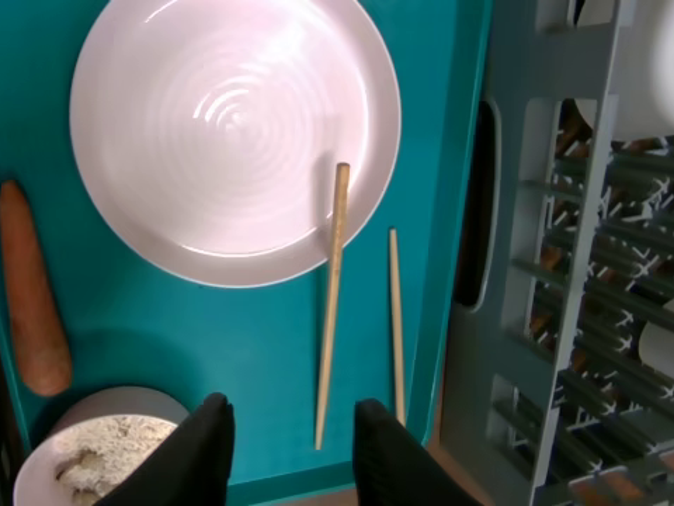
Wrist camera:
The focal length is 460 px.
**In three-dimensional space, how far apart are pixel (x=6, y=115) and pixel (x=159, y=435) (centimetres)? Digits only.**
21.8

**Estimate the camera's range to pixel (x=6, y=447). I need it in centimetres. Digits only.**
27.2

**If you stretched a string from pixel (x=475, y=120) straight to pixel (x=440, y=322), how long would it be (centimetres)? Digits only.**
15.0

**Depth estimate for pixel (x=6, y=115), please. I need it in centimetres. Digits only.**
22.6

